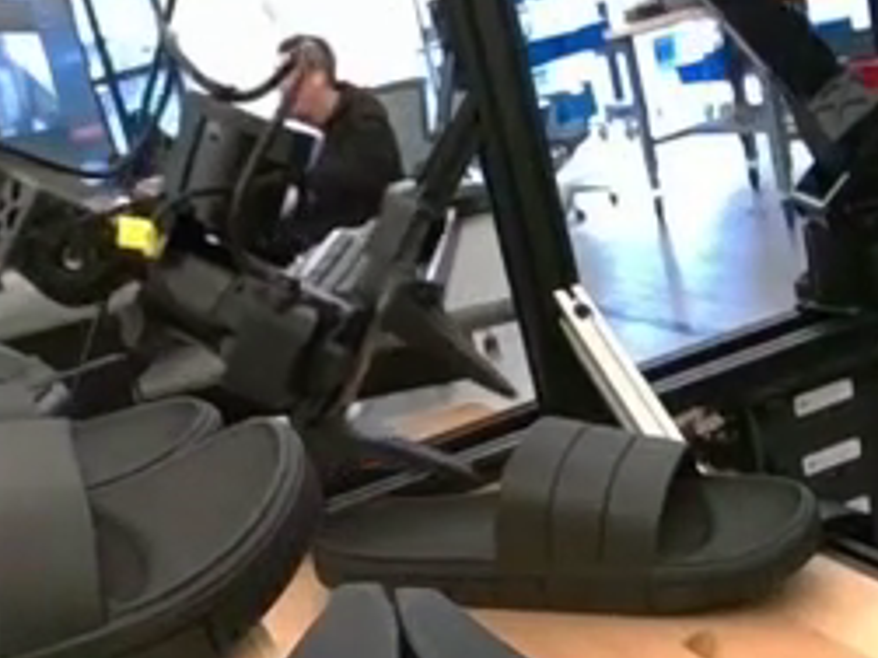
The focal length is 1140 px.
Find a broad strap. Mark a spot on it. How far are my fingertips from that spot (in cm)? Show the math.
Where the fingertips would meet: pixel (391, 626), depth ~ 11.0 cm
Broad strap: pixel (592, 474), depth ~ 53.6 cm
Ahead = object depth - fingertip depth = 53.6 - 11.0 = 42.6 cm
Right of the fingertips ~ 13.5 cm
Down from the fingertips ~ 0.3 cm
Straight-line distance = sqrt(ahead**2 + right**2 + down**2) = sqrt(42.6**2 + 13.5**2 + 0.3**2) = 44.7 cm
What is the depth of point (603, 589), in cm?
52.2
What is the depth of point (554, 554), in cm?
53.1
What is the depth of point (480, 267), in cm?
94.4
